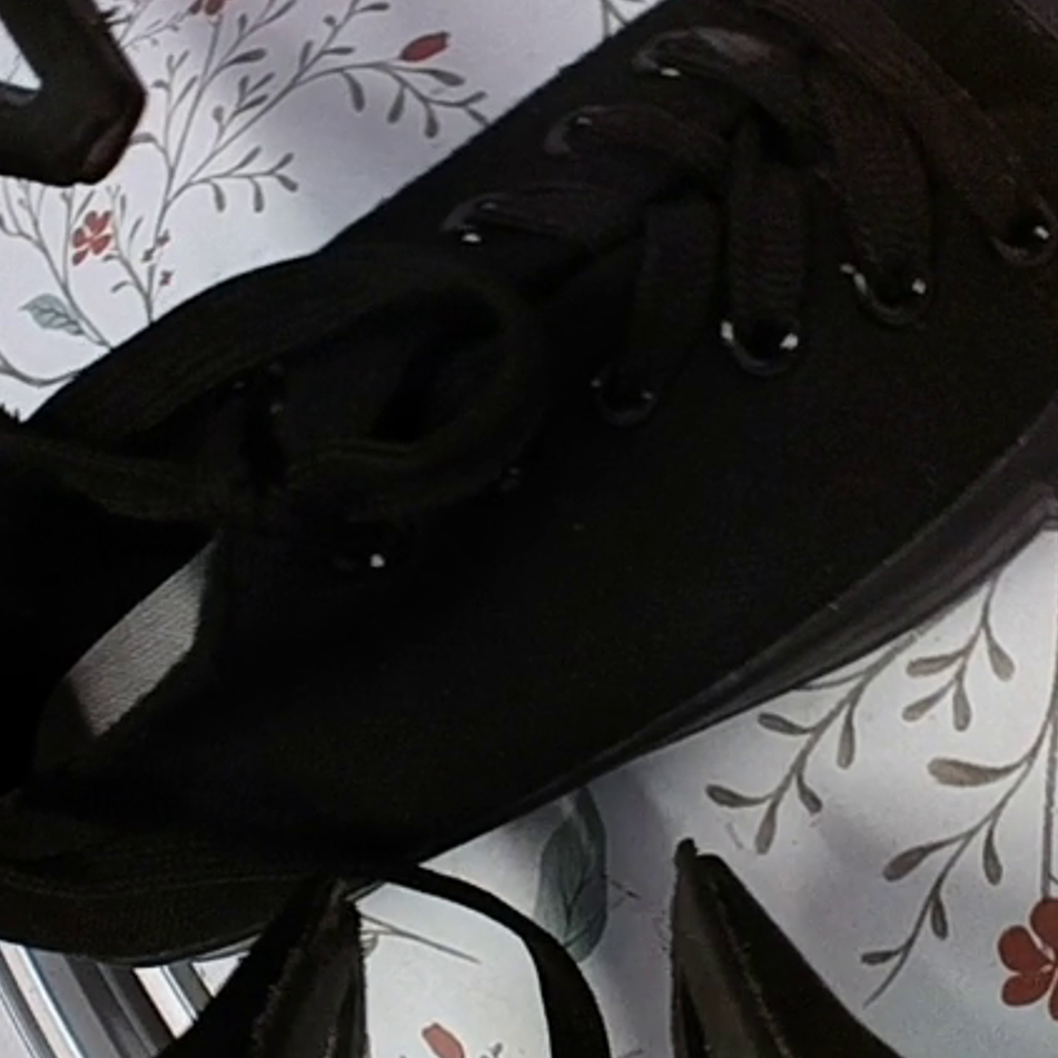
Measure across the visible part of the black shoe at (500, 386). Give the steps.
Real span ~ 7.3 cm
Edge pixels: (415, 185), (653, 745)
Span in the image = sqrt((653 - 415)**2 + (745 - 185)**2) = 608 px
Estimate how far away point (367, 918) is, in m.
0.13
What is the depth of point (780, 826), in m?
0.11
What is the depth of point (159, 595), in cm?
8.8
